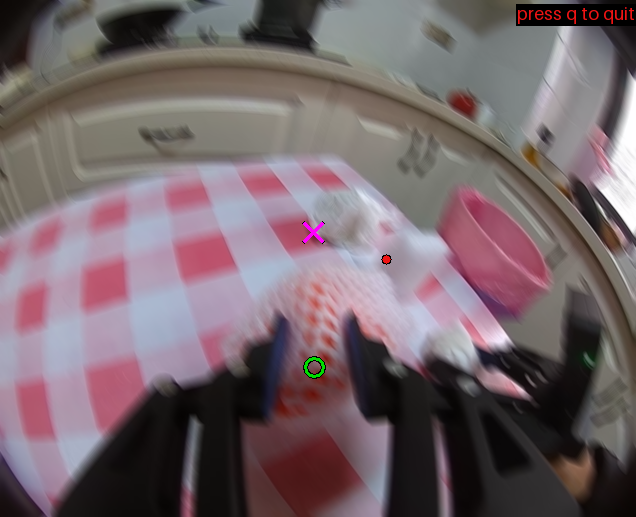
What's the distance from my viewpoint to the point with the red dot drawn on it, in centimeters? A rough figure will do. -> 22
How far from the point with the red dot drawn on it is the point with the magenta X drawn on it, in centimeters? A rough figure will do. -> 11
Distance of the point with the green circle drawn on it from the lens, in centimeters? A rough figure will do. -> 11
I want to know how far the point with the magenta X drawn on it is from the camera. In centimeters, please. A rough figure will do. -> 30
